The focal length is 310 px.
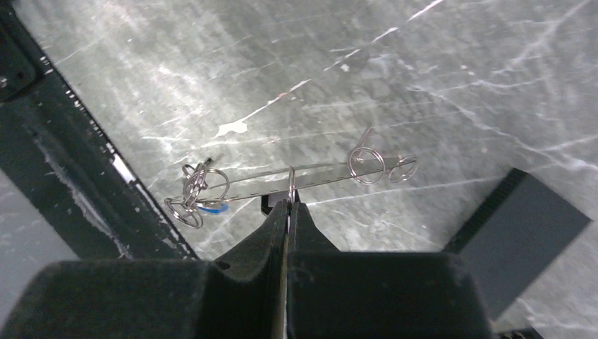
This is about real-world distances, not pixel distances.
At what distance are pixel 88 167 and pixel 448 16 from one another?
40.9 centimetres

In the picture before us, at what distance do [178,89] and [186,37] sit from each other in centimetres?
5.1

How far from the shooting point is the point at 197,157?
335 millimetres

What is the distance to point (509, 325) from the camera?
15.57 inches

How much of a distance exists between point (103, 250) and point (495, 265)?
1.489ft

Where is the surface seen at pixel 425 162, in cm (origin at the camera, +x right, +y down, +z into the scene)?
(13.4, -0.6, 33.8)

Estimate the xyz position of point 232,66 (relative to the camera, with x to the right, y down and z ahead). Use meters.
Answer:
(-0.073, -0.103, 0.310)

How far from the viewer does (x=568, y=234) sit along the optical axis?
1.096 feet

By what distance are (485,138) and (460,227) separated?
0.107 meters

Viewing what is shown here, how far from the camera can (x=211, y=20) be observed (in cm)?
29.9

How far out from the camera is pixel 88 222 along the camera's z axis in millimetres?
349

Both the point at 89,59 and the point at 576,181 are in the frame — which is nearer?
the point at 89,59

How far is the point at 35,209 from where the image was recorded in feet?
1.130

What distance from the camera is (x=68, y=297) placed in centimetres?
3.1

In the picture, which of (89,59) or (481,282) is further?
(481,282)

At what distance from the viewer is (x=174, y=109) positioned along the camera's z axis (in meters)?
0.321

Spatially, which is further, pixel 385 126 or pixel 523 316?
pixel 523 316

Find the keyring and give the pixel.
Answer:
(293,185)
